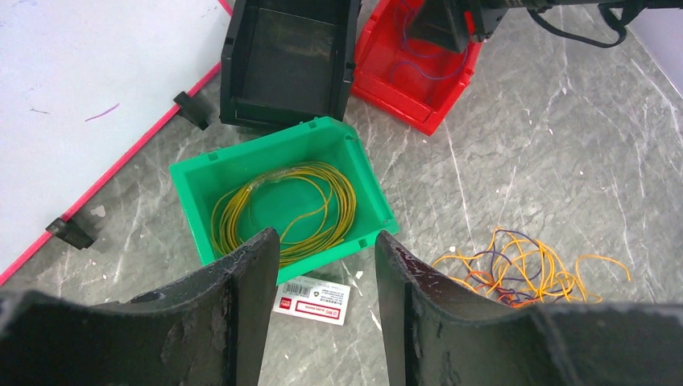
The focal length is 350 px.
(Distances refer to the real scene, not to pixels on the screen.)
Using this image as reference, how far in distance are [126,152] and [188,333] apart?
0.31 m

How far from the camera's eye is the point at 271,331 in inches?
13.04

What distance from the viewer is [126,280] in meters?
0.32

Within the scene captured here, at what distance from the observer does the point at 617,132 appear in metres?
0.49

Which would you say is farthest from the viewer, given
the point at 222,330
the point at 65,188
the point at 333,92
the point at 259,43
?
the point at 259,43

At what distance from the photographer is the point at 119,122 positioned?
1.000ft

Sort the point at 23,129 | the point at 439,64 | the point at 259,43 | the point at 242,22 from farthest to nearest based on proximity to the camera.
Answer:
1. the point at 439,64
2. the point at 259,43
3. the point at 242,22
4. the point at 23,129

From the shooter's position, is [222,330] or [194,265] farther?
[194,265]

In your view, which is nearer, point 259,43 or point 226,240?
point 226,240

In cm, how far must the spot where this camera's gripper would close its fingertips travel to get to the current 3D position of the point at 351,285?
22.3

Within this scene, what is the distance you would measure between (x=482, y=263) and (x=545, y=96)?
264 mm

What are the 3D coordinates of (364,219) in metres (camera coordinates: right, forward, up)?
(0.024, 0.358, -0.025)

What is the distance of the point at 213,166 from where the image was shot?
28.7 cm

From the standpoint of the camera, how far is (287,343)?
1.088 feet

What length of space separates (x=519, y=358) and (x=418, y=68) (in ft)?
1.48

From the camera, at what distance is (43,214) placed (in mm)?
286

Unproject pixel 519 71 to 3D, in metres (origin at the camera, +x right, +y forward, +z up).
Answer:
(0.250, 0.481, 0.172)

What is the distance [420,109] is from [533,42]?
0.861ft

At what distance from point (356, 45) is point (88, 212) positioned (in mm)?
310

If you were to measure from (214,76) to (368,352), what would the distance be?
335 mm

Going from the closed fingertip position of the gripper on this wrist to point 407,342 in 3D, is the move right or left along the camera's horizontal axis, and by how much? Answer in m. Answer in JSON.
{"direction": "right", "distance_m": 0.021}

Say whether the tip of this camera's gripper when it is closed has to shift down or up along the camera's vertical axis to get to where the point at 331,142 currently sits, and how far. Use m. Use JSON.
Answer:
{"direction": "up", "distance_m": 0.071}

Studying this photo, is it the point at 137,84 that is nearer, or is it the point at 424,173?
the point at 137,84

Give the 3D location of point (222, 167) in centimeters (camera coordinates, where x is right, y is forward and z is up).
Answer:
(-10.0, 29.5, 2.3)

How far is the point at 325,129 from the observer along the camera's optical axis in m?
0.31

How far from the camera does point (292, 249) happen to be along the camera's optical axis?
34.7 centimetres

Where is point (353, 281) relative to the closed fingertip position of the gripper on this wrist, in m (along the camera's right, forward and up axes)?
(0.019, 0.211, -0.072)
